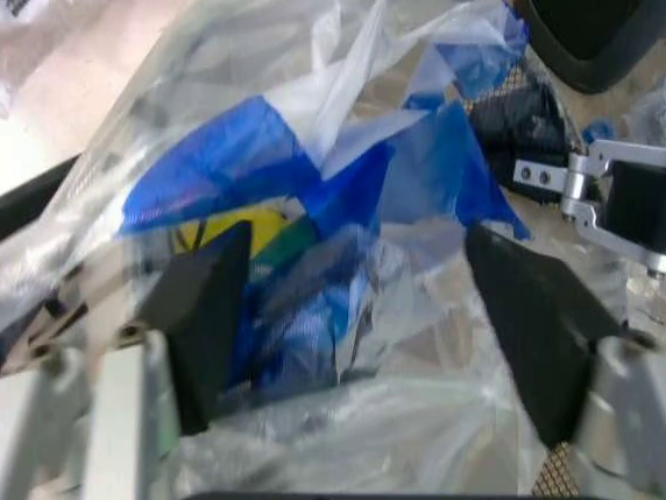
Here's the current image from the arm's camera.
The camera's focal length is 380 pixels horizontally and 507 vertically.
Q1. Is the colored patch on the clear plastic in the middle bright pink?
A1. No, it's blue.

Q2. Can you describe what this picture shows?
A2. A gripper with dark fingers is held over a jumble of crumpled clear and blue plastic, with a bit of yellow showing and a metal hinged part off to the right.

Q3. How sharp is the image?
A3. It's rather soft and grainy, with the nearest gripper parts blurred.

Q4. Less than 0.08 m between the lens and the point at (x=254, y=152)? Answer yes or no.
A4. No

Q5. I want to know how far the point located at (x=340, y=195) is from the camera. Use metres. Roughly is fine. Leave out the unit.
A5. 0.14

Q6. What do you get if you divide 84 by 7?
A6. Dividing 84 by 7 gives 12.

